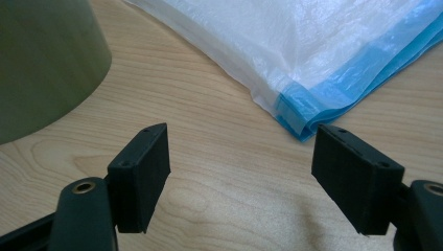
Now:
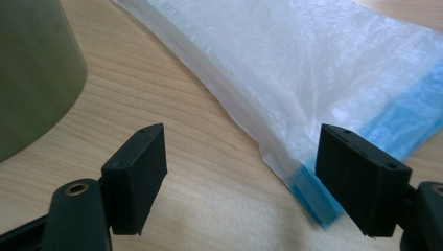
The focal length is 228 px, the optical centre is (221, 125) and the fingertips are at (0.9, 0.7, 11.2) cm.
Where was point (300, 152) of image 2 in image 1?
[279, 84]
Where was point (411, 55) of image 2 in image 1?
[387, 9]
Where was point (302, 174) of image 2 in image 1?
[281, 100]
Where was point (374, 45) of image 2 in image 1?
[355, 5]
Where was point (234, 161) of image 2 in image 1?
[230, 104]
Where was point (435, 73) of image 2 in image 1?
[406, 19]
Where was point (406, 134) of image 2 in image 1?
[376, 67]
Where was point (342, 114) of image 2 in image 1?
[321, 61]
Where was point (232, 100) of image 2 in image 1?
[227, 60]
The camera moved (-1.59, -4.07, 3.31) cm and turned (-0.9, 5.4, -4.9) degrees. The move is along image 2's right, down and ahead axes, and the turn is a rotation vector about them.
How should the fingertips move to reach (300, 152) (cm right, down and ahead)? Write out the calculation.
Match in image 1: (279, 84)
Lens distortion: small
Without the rotation = (279, 84) rotated by (0.9, -5.4, 4.9) degrees = (260, 85)
Shift in y = 85 - 152 = -67 px
Pixels from centre = 85 - 125 = -40 px
Depth = (focal length × move down - pixels from centre × move ahead) / shift = (228 × (-4.07) - (-40) × 3.31) / (-67) = (-927.96 - (-132.4)) / (-67) = -795.56 / (-67) = 11.9 cm
Right of the camera = (x - centre x) × depth / focal length = (300 - 221) × 11.9 / 228 = 4.1 cm
Down from the camera = (y - centre y) × depth / focal length = (152 - 125) × 11.9 / 228 = 1.4 cm
From the fingertips = (right, down, depth) - fingertips = (4.1, 1.4, 11.9) - (0.9, 0.7, 11.2) = (3.2, 0.7, 0.7) cm
Between the fingers? maybe
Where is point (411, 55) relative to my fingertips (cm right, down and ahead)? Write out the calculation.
Match in image 1: (387, 9)
Lens distortion: small
Without the rotation = (387, 9) rotated by (0.9, -5.4, 4.9) degrees = (366, 25)
Shift in x = 366 - 411 = -45 px
Pixels from centre = 366 - 221 = 145 px
Depth = (focal length × move right - pixels from centre × move ahead) / shift = (228 × (-1.59) - 145 × 3.31) / (-45) = (-362.52 - 479.95) / (-45) = -842.47 / (-45) = 18.7 cm
Right of the camera ≈ 15.8 cm
Down from the camera ≈ -5.7 cm
From the fingertips = (right, down, depth) - fingertips = (15.8, -5.7, 18.7) - (0.9, 0.7, 11.2) = (14.9, -6.4, 7.5) cm
Between the fingers? no
